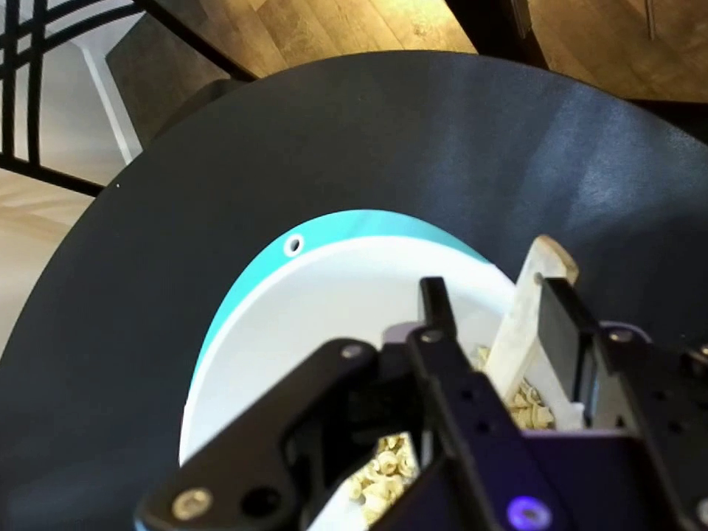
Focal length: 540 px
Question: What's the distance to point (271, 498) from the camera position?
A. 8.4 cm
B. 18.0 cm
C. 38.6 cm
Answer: A

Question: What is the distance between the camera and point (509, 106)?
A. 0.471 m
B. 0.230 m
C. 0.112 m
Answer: A

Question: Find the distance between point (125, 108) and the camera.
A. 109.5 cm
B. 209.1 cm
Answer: B

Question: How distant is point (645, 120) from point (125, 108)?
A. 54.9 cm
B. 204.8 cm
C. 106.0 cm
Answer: B

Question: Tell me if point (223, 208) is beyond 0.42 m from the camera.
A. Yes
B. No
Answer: A

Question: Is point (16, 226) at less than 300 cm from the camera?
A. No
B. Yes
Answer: B

